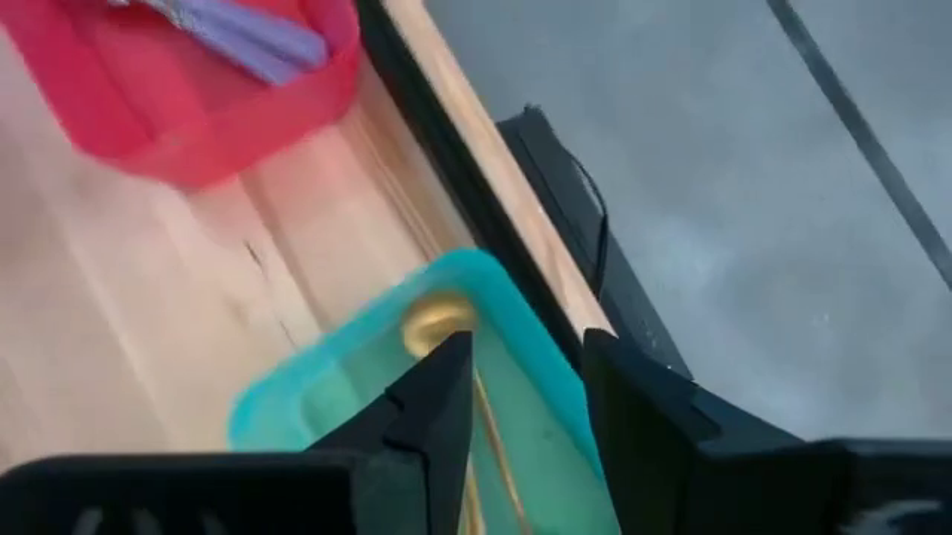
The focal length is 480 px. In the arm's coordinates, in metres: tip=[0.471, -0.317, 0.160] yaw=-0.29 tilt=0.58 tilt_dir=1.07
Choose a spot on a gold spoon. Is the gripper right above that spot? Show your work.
Gold spoon: pixel (438, 321)
Spot straight below the gripper: (466, 362)
Error right in the image ~ -0.017 m
Error up in the image ~ 0.019 m
Image right, in the arm's axes = (cos(yaw), sin(yaw)) = (cos(-0.29), sin(-0.29)) = (0.958, -0.286)
Image up, in the arm's axes = (-sin(yaw), cos(yaw)) = (0.286, 0.958)
Move = error right * image right + error up * image up = -0.017 * (0.958, -0.286) + 0.019 * (0.286, 0.958) = (-0.011, 0.023) m
New position = tip + move = (0.471, -0.317) + (-0.011, 0.023) = (0.460, -0.294) m
Length of the move = sqrt((-0.011)**2 + 0.023**2) = 0.025 m
Lined up (within 0.02 m)? 0.025 >= 0.02, so no
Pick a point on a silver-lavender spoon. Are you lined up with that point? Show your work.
Silver-lavender spoon: pixel (223, 30)
Spot straight below the gripper: (466, 362)
Error right in the image ~ -0.136 m
Error up in the image ~ 0.175 m
Image right, in the arm's axes = (cos(yaw), sin(yaw)) = (cos(-0.29), sin(-0.29)) = (0.958, -0.286)
Image up, in the arm's axes = (-sin(yaw), cos(yaw)) = (0.286, 0.958)
Move = error right * image right + error up * image up = -0.136 * (0.958, -0.286) + 0.175 * (0.286, 0.958) = (-0.080, 0.207) m
New position = tip + move = (0.471, -0.317) + (-0.080, 0.207) = (0.391, -0.110) m
Length of the move = sqrt((-0.080)**2 + 0.207**2) = 0.222 m
Lined up (within 0.02 m)? 0.222 >= 0.02, so no
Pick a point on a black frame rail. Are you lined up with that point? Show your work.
Black frame rail: pixel (448, 164)
Spot straight below the gripper: (466, 362)
Error right in the image ~ -0.012 m
Error up in the image ~ 0.109 m
Image right, in the arm's axes = (cos(yaw), sin(yaw)) = (cos(-0.29), sin(-0.29)) = (0.958, -0.286)
Image up, in the arm's axes = (-sin(yaw), cos(yaw)) = (0.286, 0.958)
Move = error right * image right + error up * image up = -0.012 * (0.958, -0.286) + 0.109 * (0.286, 0.958) = (0.020, 0.108) m
New position = tip + move = (0.471, -0.317) + (0.020, 0.108) = (0.491, -0.209) m
Length of the move = sqrt(0.020**2 + 0.108**2) = 0.110 m
Lined up (within 0.02 m)? 0.110 >= 0.02, so no
